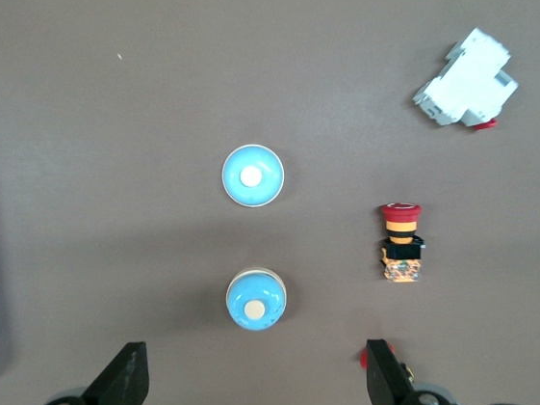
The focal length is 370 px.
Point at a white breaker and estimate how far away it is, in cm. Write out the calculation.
Pixel: (465, 80)
Edges: (446, 64), (500, 109)
Size in pixels = √((500 − 446)² + (109 − 64)²) = 70 px
Physical size ≈ 6.5 cm
Depth = focal length × physical size ÷ size in pixels = 370 × 6.5 ÷ 70 = 34.4 cm
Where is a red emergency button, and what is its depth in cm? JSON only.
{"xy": [399, 241], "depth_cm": 36.7}
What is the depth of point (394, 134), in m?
0.383
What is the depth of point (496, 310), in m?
0.400
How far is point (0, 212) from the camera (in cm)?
40.3
